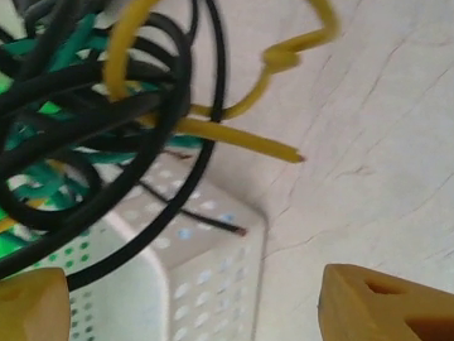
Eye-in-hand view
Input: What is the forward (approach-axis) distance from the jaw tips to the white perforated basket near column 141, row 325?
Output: 0.250 metres
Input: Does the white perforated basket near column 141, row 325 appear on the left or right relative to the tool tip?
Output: left
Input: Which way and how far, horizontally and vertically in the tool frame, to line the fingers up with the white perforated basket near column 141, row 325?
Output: left by 0.042 metres, then down by 0.307 metres
